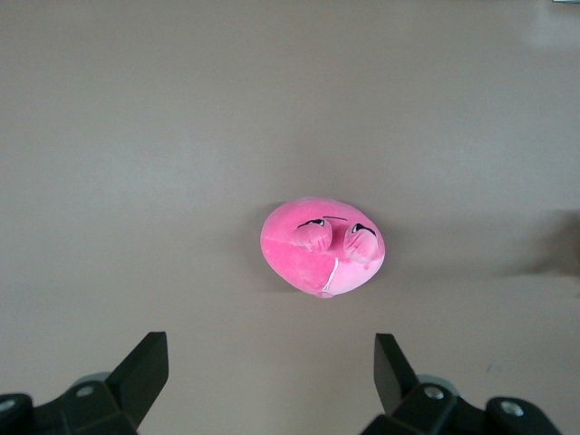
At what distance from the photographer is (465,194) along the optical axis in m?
0.617

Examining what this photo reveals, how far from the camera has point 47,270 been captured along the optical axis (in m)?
0.623

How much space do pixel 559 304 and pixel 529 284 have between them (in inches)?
2.66

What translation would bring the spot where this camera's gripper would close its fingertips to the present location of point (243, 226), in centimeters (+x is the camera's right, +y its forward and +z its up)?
(-7.7, 45.5, 5.4)

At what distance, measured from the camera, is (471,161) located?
2.011 ft

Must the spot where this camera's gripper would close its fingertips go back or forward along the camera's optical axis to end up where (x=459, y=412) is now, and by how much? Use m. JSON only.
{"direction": "back", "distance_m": 0.063}

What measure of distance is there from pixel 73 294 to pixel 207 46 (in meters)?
0.496

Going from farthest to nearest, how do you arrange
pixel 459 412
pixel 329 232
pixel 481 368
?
pixel 481 368
pixel 329 232
pixel 459 412

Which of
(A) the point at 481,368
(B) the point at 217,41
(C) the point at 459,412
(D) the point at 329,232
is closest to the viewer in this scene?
(C) the point at 459,412

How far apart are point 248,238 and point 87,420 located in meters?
0.530

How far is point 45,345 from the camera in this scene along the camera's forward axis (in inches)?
24.93

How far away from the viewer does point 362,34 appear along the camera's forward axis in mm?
596

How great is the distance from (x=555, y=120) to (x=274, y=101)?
1.618 ft

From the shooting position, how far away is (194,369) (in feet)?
2.097

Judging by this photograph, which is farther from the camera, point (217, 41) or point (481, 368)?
point (481, 368)

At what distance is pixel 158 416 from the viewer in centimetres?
64.6

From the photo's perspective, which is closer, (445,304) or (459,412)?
(459,412)

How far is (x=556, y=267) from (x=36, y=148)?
94.7 centimetres

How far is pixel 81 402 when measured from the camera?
100 millimetres

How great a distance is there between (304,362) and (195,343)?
20.1 cm

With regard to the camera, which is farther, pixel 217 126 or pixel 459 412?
pixel 217 126

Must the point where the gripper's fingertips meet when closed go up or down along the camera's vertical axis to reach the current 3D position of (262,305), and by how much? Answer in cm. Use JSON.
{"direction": "down", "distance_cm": 8.9}

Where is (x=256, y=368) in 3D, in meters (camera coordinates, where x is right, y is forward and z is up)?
(-0.066, 0.640, -0.269)

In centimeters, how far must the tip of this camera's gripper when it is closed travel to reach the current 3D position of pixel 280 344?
49.9

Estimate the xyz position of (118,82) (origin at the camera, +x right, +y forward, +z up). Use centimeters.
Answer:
(-30.0, 59.9, 24.0)

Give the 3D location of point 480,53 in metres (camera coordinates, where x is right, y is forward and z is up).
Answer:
(0.324, 0.600, 0.290)

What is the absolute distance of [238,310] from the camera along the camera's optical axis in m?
0.631
